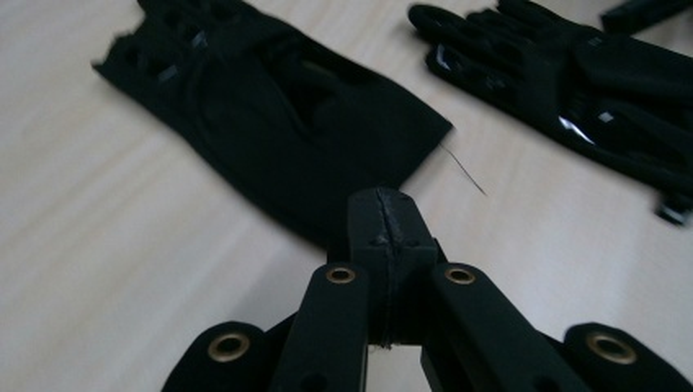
camera-nearest of the surface at x=120, y=273 and the surface at x=335, y=54:
surface at x=120, y=273
camera-nearest of the surface at x=226, y=110 and the surface at x=476, y=57:
surface at x=226, y=110
distance between the surface at x=226, y=110 and the surface at x=376, y=136 (mm):
76
estimated 3D distance, the surface at x=120, y=273 to the surface at x=326, y=82 (mm):
130
camera range to the surface at x=326, y=82 (mm):
183
the surface at x=376, y=136 distance from lens (mm):
170
depth to the surface at x=414, y=183 (mm):
176
